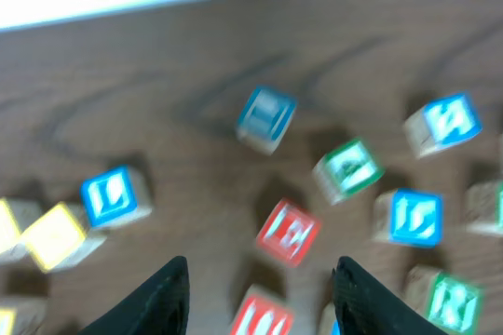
* **the blue block at column 416, row 206 breadth (cm):** 3.2
